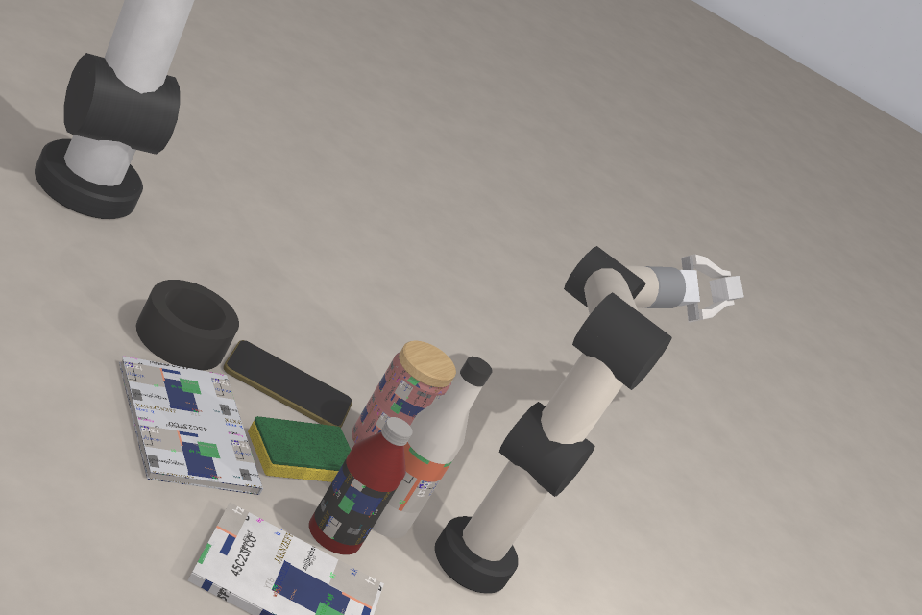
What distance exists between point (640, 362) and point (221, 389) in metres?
0.501

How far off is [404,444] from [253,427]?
0.719 feet

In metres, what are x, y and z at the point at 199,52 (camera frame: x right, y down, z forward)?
(-0.434, -0.422, 2.476)

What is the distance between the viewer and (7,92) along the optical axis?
205.7 centimetres

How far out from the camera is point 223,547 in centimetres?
150.3

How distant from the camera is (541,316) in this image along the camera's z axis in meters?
2.301

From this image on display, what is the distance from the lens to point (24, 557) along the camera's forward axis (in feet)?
4.519

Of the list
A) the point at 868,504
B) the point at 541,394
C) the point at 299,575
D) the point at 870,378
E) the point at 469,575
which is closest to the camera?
the point at 299,575

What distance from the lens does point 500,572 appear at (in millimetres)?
1656

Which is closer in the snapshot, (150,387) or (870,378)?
(150,387)

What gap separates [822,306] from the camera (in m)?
2.943

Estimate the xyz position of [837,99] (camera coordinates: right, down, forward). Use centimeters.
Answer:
(111.2, -61.5, 442.0)

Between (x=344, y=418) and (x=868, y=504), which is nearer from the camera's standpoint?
(x=344, y=418)

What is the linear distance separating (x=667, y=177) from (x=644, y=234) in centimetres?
36.6

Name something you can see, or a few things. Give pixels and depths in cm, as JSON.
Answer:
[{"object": "book", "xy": [188, 427], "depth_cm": 163.6}, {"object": "block", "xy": [726, 288], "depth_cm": 202.3}]

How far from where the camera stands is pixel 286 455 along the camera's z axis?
165.7cm

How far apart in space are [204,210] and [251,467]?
1.772 ft

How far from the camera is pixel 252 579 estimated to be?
4.871ft
